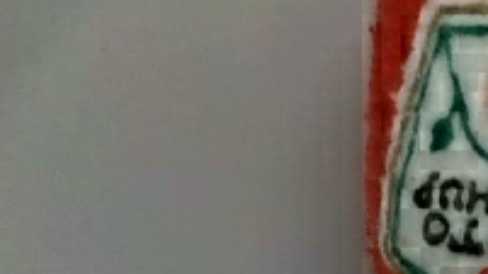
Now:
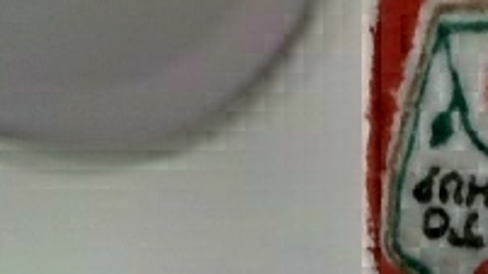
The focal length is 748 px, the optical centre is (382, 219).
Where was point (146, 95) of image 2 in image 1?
out of view
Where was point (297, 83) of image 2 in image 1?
out of view
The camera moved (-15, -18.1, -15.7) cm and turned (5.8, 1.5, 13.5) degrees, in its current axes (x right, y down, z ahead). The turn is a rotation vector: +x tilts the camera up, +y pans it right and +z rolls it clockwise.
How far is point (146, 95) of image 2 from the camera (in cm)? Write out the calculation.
Match in image 1: out of view, so can't triangulate
Depth ≈ 33.8 cm
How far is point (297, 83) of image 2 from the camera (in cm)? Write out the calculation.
Match in image 1: out of view, so can't triangulate
Depth ≈ 34.5 cm
